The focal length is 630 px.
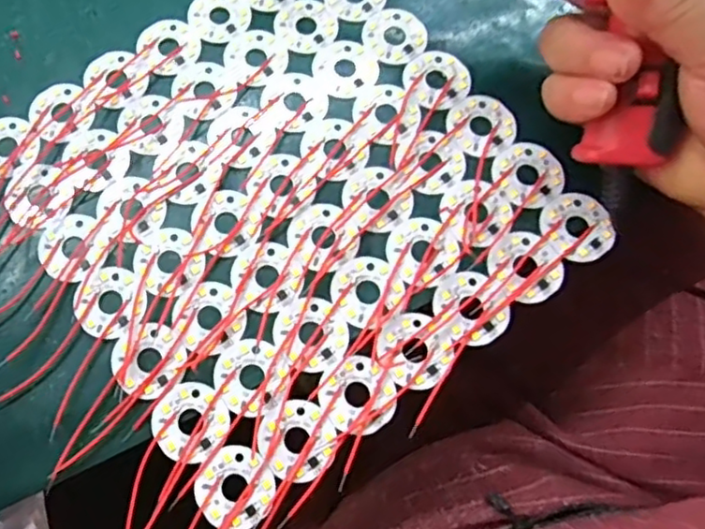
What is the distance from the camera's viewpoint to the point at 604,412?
374mm

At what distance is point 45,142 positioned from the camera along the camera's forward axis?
0.27 m

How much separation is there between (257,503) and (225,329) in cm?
7.0

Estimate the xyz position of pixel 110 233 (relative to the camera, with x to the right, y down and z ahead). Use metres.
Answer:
(-0.108, -0.014, 0.265)

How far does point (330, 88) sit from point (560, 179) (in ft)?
0.37

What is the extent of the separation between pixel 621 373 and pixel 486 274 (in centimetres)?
13.9

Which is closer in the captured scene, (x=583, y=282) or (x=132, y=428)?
(x=132, y=428)

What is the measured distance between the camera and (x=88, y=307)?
10.03 inches

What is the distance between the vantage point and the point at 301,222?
11.02 inches

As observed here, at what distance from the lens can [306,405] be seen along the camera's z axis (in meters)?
0.26

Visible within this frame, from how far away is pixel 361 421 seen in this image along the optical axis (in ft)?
0.85

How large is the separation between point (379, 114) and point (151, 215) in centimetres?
11.7

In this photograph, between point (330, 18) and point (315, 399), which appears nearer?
point (315, 399)

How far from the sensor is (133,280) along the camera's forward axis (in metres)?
0.26

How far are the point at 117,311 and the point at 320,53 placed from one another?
158 mm

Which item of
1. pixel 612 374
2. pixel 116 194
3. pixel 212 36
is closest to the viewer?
pixel 116 194

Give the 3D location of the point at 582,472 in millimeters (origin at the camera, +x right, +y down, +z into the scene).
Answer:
(116, 108, 356)

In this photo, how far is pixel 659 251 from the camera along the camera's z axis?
1.300 feet

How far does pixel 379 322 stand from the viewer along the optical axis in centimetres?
27.2

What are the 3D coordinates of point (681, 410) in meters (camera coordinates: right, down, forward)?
(0.166, 0.075, 0.366)

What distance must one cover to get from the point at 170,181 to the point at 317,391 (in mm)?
114

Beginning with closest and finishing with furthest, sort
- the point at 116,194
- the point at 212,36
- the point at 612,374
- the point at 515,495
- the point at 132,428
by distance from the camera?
the point at 132,428
the point at 116,194
the point at 212,36
the point at 515,495
the point at 612,374

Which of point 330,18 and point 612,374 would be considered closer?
point 330,18
